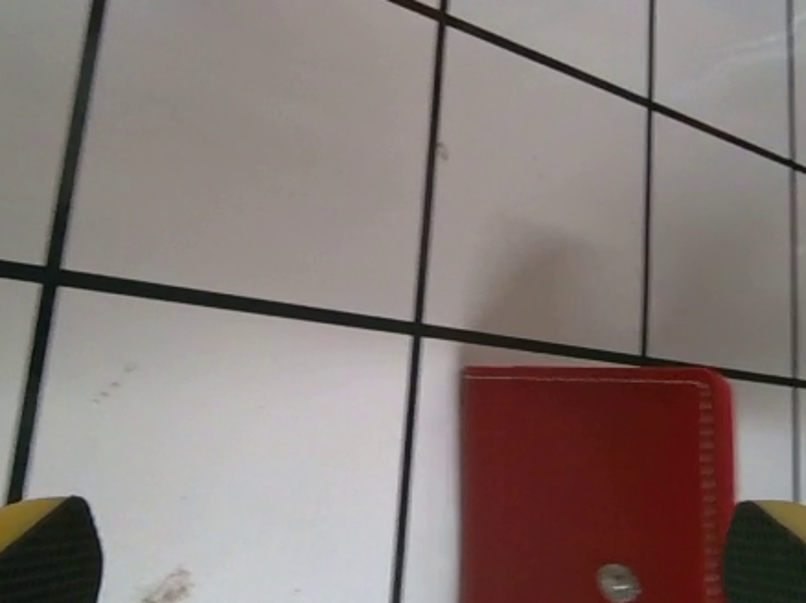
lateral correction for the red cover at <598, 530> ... right
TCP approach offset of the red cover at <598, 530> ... 6.5 centimeters
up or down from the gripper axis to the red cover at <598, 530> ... down
